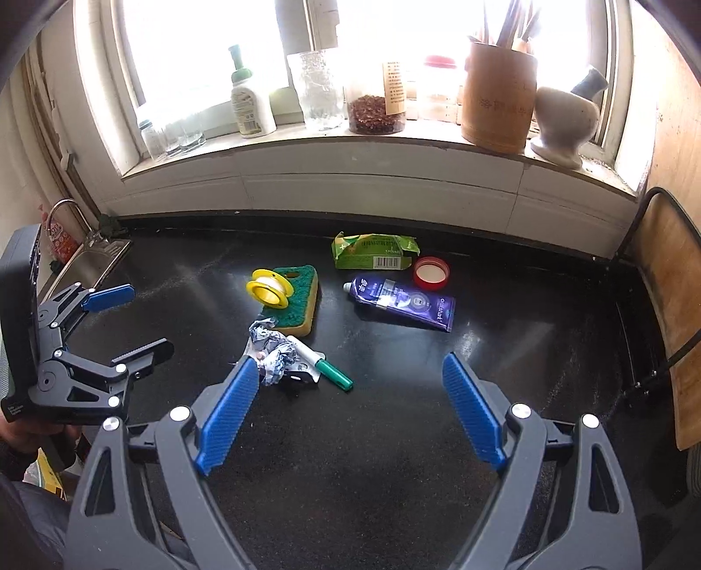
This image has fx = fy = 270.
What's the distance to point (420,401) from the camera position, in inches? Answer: 10.6 inches.
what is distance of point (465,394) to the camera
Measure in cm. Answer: 9.0 centimetres.
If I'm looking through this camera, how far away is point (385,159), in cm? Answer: 33.5 centimetres.
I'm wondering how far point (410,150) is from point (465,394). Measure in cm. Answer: 31.5 centimetres.
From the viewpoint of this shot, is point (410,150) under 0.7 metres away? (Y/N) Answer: Y.
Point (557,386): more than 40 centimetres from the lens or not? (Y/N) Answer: N.
